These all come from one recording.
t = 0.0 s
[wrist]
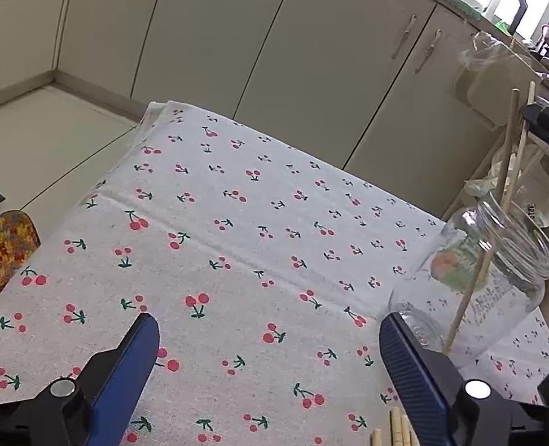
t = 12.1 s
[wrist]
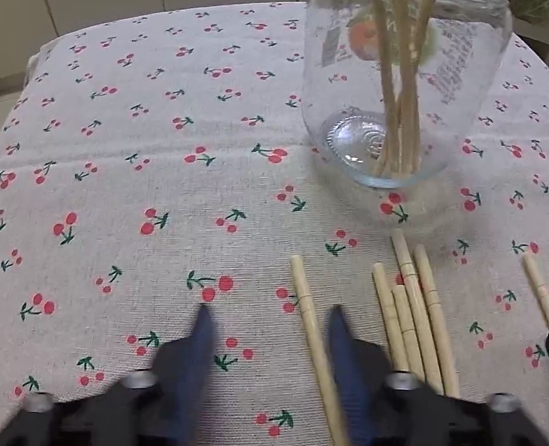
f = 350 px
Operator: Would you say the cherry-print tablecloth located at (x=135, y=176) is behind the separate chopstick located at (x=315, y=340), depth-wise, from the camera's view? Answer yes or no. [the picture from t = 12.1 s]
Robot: Yes.
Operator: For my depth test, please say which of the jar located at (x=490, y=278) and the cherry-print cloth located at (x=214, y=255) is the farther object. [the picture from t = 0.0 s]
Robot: The cherry-print cloth.
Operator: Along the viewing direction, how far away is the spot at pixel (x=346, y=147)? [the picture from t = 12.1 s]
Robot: Approximately 0.158 m.
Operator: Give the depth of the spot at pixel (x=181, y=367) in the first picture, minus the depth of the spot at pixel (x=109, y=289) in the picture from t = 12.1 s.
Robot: 0.022 m.
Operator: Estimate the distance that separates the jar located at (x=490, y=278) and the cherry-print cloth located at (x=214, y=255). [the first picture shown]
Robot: Approximately 0.167 m.
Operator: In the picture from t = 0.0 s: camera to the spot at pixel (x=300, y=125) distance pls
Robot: Approximately 1.012 m.
